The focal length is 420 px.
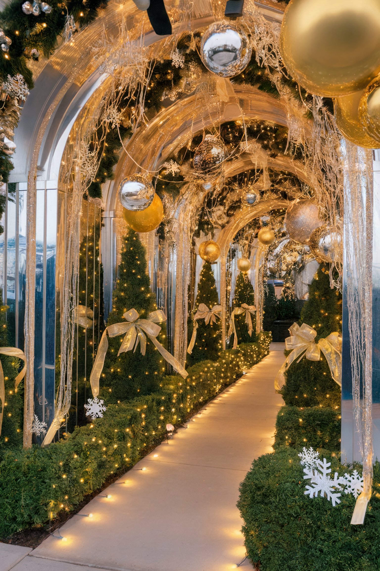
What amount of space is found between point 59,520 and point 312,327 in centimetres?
282

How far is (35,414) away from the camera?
3691mm

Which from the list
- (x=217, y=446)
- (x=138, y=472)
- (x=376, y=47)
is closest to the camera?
(x=376, y=47)

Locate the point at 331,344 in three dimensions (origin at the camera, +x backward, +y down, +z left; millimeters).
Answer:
(-3988, 551, -1329)

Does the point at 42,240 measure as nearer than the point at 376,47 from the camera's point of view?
No

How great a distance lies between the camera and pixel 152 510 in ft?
10.9

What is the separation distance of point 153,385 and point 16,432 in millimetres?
1755

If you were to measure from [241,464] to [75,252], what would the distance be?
2.67 meters

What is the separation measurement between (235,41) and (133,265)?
8.41 feet

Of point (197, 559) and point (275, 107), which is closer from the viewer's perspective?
point (197, 559)

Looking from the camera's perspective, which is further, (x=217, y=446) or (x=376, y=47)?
(x=217, y=446)

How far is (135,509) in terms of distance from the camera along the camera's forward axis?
10.9 ft

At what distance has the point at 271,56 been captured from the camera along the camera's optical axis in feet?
11.0

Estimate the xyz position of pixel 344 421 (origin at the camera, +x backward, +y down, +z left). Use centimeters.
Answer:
(-271, 87, -99)

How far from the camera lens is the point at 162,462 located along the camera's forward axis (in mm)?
4320

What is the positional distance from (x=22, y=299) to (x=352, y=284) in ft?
9.16

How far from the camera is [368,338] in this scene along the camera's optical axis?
2.15 meters

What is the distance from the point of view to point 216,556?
2.71 metres

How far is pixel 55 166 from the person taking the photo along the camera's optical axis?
12.3ft

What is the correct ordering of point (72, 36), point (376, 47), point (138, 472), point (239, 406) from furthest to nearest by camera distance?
point (239, 406), point (138, 472), point (72, 36), point (376, 47)

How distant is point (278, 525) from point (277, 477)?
0.25 metres

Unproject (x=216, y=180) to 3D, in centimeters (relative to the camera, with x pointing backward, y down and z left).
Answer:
(-680, -169, -42)

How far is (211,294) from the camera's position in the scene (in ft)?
27.2
